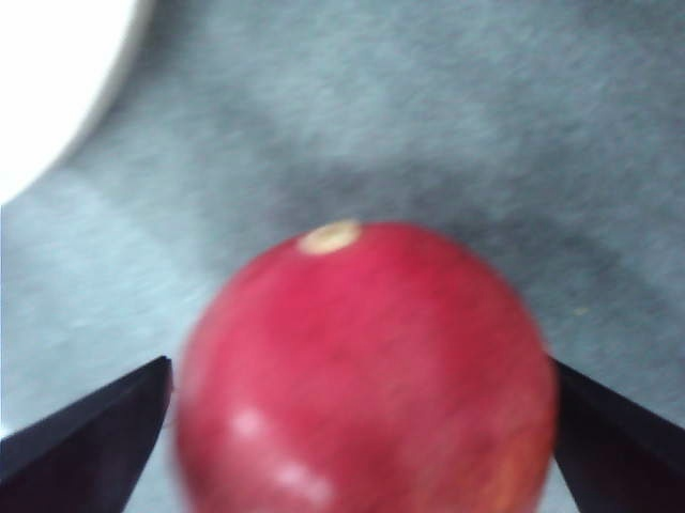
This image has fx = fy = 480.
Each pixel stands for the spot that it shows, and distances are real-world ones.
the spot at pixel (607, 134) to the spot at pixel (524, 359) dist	6.5 cm.
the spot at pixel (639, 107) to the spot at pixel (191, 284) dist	12.9 cm.
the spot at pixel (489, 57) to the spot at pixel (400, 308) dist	7.2 cm.
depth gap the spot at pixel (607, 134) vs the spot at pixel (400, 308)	3.7 cm.
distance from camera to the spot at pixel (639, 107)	11.2 cm.
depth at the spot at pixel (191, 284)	14.8 cm.
